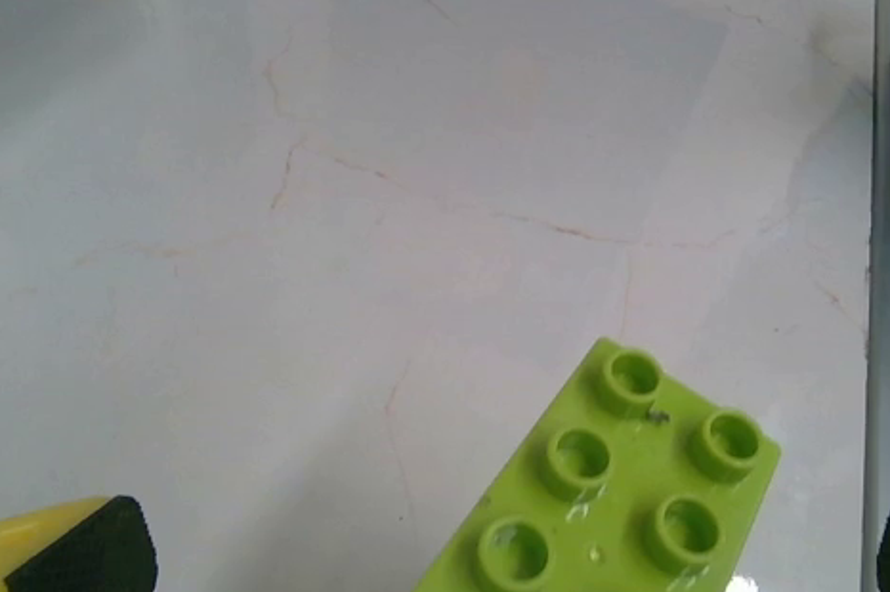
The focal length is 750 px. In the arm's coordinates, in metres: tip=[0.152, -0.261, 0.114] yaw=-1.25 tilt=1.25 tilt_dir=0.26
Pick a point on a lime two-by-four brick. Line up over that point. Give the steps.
Lime two-by-four brick: at (568, 566)
Where the gripper would land: (515, 536)
Gap right in the image ≈ 0.006 m
Gap up in the image ≈ -0.004 m
Image right, in the arm's axes = (cos(yaw), sin(yaw)) = (cos(-1.25), sin(-1.25)) = (0.315, -0.949)
Image up, in the arm's axes = (-sin(yaw), cos(yaw)) = (0.949, 0.315)
Move = gap right × image right + gap up × image up = 0.006 × (0.315, -0.949) + (-0.004) × (0.949, 0.315) = (-0.002, -0.007) m
New position = tip + move = (0.152, -0.261) + (-0.002, -0.007) = (0.150, -0.268) m
Length of the move = √((-0.002)² + (-0.007)²) = 0.007 m
Lined up before moving (within 0.02 m)? 0.007 < 0.02, so yes
